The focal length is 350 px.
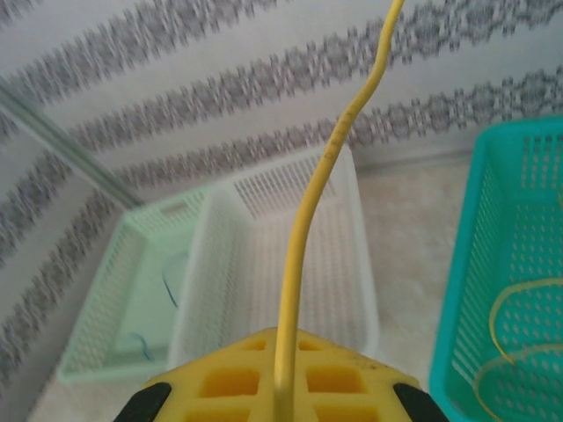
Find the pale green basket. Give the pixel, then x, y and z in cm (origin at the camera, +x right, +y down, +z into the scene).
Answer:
(97, 308), at (-33.3, 16.9, 62.0)

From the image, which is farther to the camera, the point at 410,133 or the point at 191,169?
the point at 191,169

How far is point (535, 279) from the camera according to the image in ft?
1.294

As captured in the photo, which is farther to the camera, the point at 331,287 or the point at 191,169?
the point at 191,169

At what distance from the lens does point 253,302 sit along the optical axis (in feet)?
1.798

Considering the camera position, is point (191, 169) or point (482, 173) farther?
point (191, 169)

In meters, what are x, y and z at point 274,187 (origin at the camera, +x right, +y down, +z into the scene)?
(-0.013, -0.047, 0.601)

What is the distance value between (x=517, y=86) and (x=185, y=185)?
0.664 m

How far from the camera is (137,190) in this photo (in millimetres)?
885

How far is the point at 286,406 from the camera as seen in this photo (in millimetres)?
57

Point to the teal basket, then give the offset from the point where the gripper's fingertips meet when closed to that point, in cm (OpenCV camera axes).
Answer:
[465,290], offset (18.2, 4.0, 24.7)

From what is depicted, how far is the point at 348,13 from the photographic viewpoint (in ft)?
1.444

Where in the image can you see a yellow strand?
[304, 229]

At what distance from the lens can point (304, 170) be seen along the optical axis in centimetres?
57.0

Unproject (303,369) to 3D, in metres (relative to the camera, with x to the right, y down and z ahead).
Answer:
(0.004, 0.031, 0.069)

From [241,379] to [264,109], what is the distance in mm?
565

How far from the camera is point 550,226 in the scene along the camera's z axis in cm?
42.2

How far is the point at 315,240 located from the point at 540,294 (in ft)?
0.990

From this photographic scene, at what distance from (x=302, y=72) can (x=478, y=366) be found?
1.455ft

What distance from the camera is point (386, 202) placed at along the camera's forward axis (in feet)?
1.825
